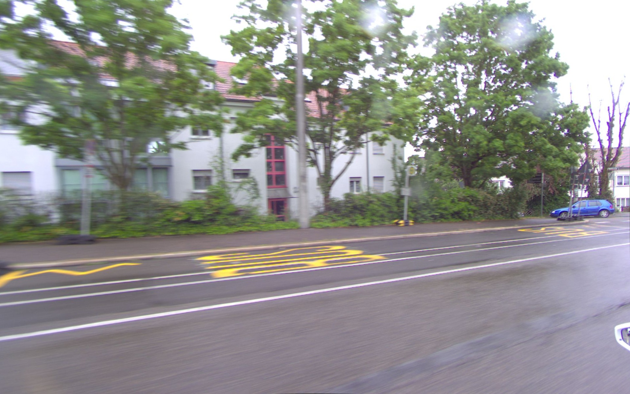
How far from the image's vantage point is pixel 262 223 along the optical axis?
11.4 metres

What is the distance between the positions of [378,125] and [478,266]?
514cm

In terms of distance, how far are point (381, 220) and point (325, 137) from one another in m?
4.26

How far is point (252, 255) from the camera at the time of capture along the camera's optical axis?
299 inches

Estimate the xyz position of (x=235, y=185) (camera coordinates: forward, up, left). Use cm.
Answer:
(1759, 62, 430)

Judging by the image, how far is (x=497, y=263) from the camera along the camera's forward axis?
7.18m

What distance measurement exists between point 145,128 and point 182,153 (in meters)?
5.82

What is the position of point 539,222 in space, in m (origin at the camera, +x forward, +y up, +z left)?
(16.00, -1.24, -11.16)

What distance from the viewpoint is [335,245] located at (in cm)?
915

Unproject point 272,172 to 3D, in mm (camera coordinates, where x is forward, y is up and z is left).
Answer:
(19667, 1444, 2555)

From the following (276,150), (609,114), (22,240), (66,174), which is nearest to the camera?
(22,240)

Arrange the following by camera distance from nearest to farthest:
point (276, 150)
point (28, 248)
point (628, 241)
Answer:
point (28, 248) < point (628, 241) < point (276, 150)

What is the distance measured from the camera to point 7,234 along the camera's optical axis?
8.32 m

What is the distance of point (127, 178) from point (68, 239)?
114 inches

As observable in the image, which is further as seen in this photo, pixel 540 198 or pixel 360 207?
pixel 540 198

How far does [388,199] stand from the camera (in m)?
14.5

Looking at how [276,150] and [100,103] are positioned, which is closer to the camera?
[100,103]

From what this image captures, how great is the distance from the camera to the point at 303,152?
38.7 ft

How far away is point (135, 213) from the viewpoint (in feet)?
32.2

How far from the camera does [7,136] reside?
13594 mm

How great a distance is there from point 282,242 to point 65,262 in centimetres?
491

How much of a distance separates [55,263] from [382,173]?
1961cm

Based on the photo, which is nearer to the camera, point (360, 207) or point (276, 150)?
point (360, 207)
